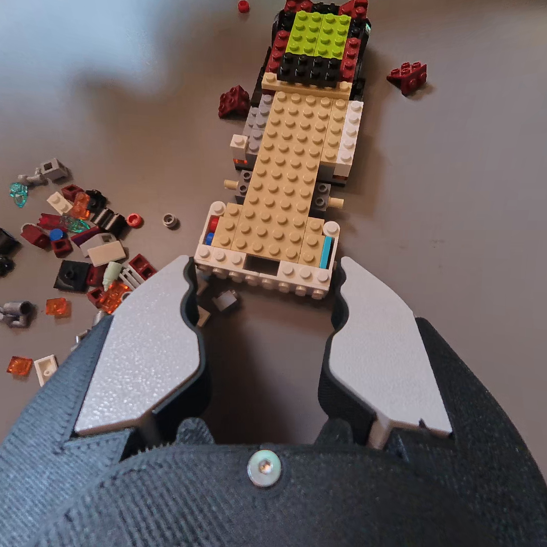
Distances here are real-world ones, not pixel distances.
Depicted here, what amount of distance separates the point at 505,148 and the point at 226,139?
0.162m

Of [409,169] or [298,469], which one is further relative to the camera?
[409,169]

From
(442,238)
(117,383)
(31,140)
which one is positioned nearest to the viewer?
(117,383)

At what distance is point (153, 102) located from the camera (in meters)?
0.184

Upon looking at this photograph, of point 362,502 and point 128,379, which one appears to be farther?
point 128,379

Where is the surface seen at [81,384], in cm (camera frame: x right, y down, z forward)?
(-4.7, 2.7, 6.6)

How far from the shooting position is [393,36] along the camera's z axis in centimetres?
19.1

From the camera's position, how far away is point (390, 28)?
0.193m

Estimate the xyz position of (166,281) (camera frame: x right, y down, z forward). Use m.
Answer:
(-0.041, 0.003, 0.104)

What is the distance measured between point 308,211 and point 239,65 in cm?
13.0

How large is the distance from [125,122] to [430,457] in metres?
0.223

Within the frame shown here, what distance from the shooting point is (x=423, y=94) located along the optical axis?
177 millimetres

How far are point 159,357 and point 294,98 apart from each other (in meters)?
0.146

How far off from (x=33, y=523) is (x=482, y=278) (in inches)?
7.05

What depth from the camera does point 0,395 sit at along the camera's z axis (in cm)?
13.4

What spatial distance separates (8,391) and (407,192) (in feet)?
0.764

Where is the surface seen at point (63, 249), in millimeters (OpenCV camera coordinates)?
(-117, -13, 152)

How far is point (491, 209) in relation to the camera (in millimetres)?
153

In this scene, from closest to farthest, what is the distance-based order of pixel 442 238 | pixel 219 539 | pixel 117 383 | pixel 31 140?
pixel 219 539, pixel 117 383, pixel 442 238, pixel 31 140

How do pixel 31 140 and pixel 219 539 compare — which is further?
pixel 31 140

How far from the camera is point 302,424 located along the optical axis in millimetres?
127

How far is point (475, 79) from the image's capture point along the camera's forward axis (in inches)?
7.01

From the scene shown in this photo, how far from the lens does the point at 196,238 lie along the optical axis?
0.155 metres
